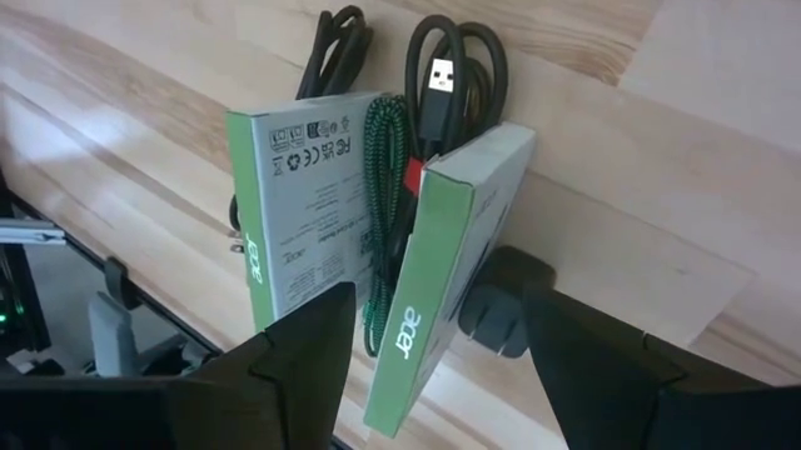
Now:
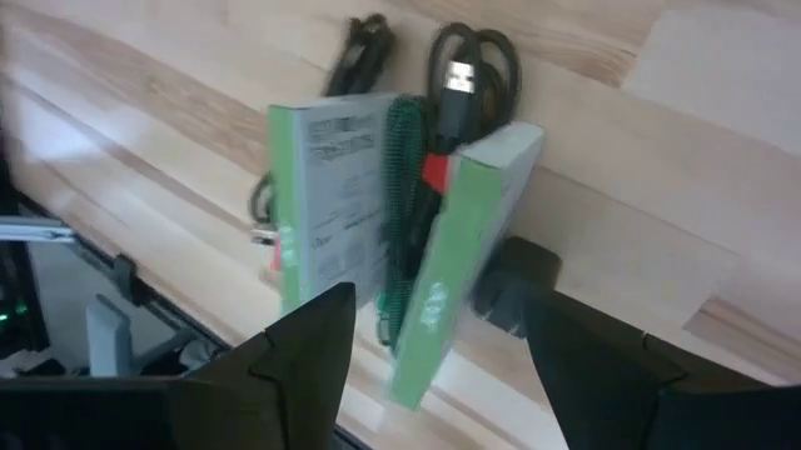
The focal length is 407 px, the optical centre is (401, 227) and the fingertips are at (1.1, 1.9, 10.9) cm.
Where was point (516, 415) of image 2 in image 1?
[513, 432]
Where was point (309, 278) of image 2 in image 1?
[279, 294]
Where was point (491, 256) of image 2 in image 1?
[478, 269]
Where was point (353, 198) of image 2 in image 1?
[329, 208]
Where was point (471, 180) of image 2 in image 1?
[439, 196]
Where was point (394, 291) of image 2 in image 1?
[380, 302]
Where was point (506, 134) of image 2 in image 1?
[490, 138]
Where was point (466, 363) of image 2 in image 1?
[456, 375]
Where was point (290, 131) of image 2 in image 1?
[250, 140]
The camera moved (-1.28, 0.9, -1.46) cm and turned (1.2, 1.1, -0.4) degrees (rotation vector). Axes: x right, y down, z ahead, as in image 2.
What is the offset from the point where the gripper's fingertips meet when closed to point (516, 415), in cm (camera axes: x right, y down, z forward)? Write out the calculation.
In image 1: (513, 432)
Lens distortion: small
With the camera's turn undone = (513, 432) rotated by (-1.2, -1.1, 0.4) degrees = (504, 442)
Parallax in y = 442 − 415 = 27 px
Pixels from centre = 442 − 227 = 215 px
Depth = (focal length × move down − pixels from centre × move ahead) / parallax = (407 × 0.9 − 215 × (-1.46)) / 27 = (366.3 − (-313.9)) / 27 = 680.2 / 27 = 25.2 cm
Right of the camera = (x − centre x) × depth / focal length = (516 − 401) × 25.2 / 407 = 7.1 cm
Down from the camera = (y − centre y) × depth / focal length = (415 − 227) × 25.2 / 407 = 11.6 cm
Offset = (right, down, depth) − fingertips = (7.1, 11.6, 25.2) − (1.1, 1.9, 10.9) = (6.0, 9.7, 14.3) cm
Between the fingers? no
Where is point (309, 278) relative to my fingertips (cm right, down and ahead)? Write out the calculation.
In image 1: (279, 294)
Lens distortion: small
With the camera's turn undone = (279, 294) rotated by (-1.2, -1.1, 0.4) degrees = (269, 302)
Parallax in x = 269 − 309 = -40 px
Pixels from centre = 269 − 401 = -132 px
Depth = (focal length × move right − pixels from centre × move ahead) / parallax = (407 × (-1.28) − (-132) × (-1.46)) / (-40) = (-520.96 − 192.72) / (-40) = -713.68 / (-40) = 17.8 cm
Right of the camera = (x − centre x) × depth / focal length = (309 − 401) × 17.8 / 407 = -4.0 cm
Down from the camera = (y − centre y) × depth / focal length = (278 − 227) × 17.8 / 407 = 2.2 cm
Offset = (right, down, depth) − fingertips = (-4.0, 2.2, 17.8) − (1.1, 1.9, 10.9) = (-5.1, 0.3, 6.9) cm
Between the fingers? no
